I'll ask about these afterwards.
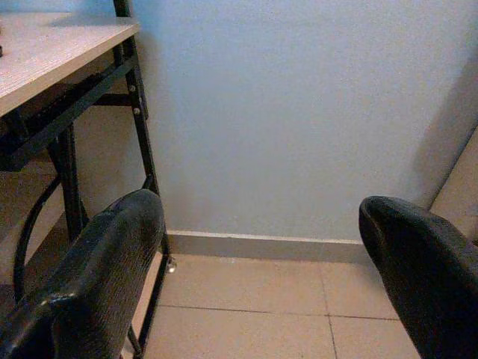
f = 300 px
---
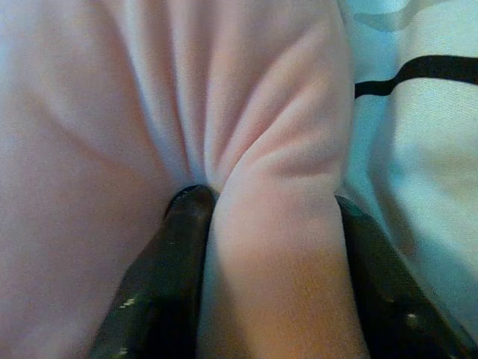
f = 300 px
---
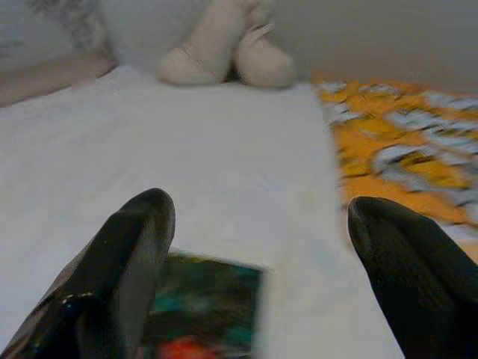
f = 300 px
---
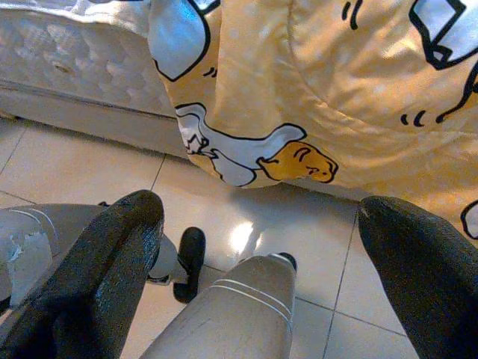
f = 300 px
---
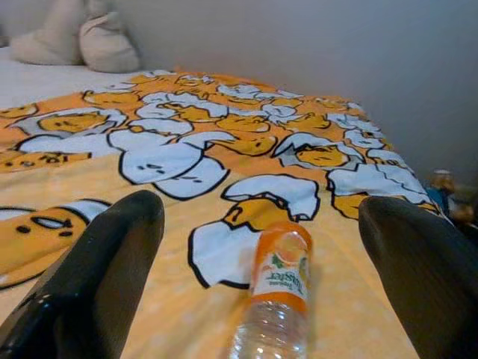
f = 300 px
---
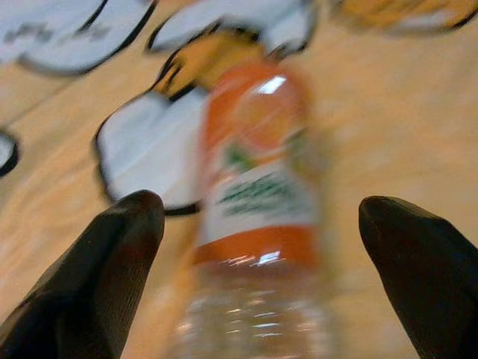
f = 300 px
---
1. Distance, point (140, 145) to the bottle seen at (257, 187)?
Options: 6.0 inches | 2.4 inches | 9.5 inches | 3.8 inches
3.8 inches
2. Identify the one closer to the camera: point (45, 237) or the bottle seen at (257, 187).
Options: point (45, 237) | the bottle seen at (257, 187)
the bottle seen at (257, 187)
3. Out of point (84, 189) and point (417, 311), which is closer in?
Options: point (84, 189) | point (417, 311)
point (417, 311)
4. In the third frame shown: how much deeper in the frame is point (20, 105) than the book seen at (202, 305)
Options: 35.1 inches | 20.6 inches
20.6 inches
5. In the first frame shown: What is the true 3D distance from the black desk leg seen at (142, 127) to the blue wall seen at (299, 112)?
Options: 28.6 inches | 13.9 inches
13.9 inches
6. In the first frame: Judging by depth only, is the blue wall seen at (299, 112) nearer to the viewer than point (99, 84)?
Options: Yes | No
No
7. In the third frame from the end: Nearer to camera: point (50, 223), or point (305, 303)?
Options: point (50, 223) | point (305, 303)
point (50, 223)
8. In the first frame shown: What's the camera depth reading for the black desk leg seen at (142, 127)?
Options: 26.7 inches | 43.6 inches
26.7 inches
